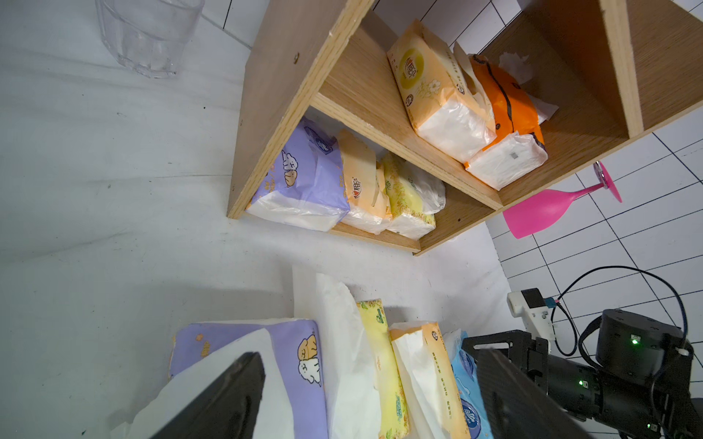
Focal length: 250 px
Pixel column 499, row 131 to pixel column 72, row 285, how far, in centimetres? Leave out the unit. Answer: 39.7
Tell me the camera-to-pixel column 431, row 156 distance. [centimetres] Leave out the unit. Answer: 25.6
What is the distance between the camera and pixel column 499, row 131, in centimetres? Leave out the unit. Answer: 27.8
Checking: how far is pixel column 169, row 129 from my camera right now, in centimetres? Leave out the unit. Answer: 26.3
